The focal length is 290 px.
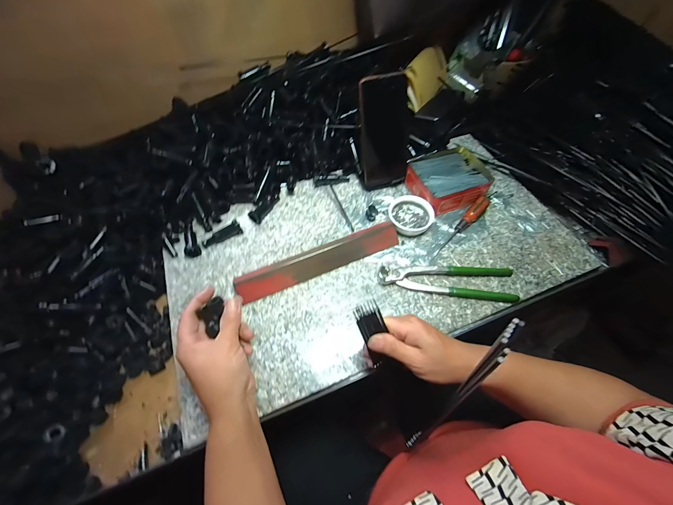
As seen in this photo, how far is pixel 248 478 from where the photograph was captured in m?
0.276

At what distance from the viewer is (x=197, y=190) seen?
488 millimetres

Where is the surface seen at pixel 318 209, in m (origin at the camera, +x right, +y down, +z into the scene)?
(-0.033, -0.077, 0.520)

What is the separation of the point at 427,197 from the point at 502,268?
161 mm

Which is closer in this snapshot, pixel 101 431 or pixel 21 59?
pixel 101 431

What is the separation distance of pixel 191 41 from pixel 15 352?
56.4 cm

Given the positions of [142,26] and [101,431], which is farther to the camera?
[142,26]

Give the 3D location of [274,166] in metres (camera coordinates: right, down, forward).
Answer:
(-0.115, -0.159, 0.537)

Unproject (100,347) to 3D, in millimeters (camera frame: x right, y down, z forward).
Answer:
(-322, 130, 394)

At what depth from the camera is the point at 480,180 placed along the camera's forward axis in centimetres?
50.5

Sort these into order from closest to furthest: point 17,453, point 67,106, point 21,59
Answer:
point 17,453
point 21,59
point 67,106

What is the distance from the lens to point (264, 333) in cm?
39.8

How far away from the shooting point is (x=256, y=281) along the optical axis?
42.3 cm

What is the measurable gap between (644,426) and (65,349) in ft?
2.097

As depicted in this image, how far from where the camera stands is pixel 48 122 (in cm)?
54.4

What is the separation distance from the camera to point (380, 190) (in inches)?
21.39

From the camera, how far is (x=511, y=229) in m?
0.496

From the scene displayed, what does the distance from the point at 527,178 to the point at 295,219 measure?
0.440 m

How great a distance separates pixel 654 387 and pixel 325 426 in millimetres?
1154

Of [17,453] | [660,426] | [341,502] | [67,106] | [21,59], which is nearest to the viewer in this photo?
[660,426]

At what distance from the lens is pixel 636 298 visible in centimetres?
86.0

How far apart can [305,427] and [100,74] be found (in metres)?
0.720

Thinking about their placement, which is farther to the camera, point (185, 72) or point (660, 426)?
point (185, 72)
